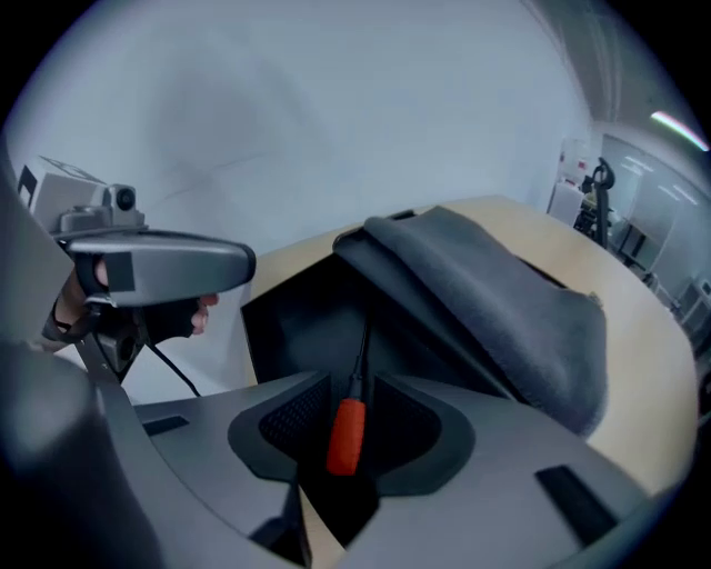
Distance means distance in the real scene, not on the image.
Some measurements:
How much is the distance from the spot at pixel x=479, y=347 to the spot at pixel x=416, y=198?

That's roughly 20.0 in.

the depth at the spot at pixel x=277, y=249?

Its depth is about 16.2 in.

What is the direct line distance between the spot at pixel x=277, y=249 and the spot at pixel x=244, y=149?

Estimated: 9.8 in.

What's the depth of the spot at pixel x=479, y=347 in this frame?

Maybe 3.7 in.

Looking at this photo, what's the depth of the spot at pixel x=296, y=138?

About 11.1 in.

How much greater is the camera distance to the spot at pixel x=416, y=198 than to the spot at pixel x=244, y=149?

Something like 8.7 in.

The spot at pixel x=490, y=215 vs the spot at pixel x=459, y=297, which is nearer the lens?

It's the spot at pixel x=459, y=297.

